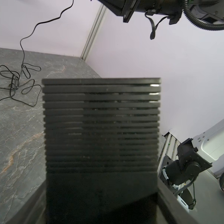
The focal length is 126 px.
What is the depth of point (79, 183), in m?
0.07
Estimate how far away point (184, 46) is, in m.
0.60
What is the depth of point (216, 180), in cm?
59.7
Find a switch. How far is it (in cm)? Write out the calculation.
Pixel: (100, 126)
Edges: (45, 151), (157, 151)
Span in the image = 157 - 45 = 112 px
Actual span ≈ 6.1 cm
Distance = focal length · actual span / span in the image = 126 · 6.1 / 112 = 6.9 cm
